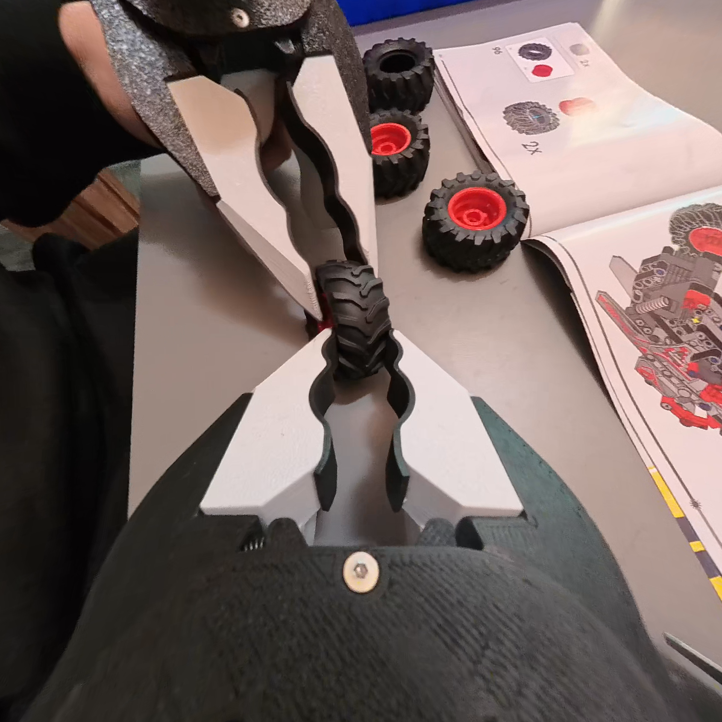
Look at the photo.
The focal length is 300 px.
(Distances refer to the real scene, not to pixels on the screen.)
Q: Could you work out the distance between the spot at 423,338 and the spot at 100,117? Round it.
A: 24 cm
Q: Is the camera more than 20 cm away from the spot at 423,338? Reply YES or NO.
A: NO.
Q: Which one's further back, the spot at 100,117 or the spot at 365,138?
A: The spot at 100,117 sits farther back.
Q: Estimate how far from the lens the spot at 496,466 is. Round it.
A: It's roughly 7 cm from the lens.
Q: Report the depth value at the spot at 581,220. Round it.
A: 18 cm.
